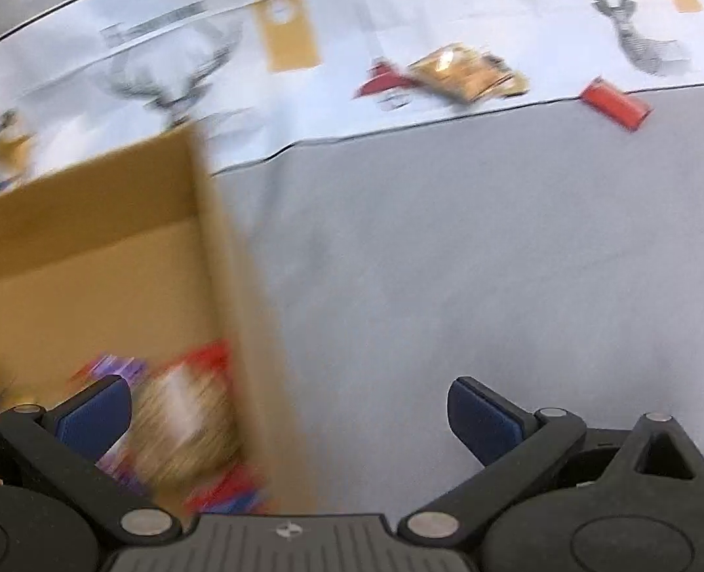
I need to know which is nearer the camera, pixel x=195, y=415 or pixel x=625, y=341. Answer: pixel x=195, y=415
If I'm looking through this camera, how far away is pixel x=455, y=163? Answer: 46.4cm
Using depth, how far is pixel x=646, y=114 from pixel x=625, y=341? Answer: 29.7cm
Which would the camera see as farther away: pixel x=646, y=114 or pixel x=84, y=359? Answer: pixel x=646, y=114
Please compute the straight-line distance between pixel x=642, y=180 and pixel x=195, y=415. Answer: 46.5cm
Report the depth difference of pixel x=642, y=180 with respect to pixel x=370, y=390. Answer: 7.3cm
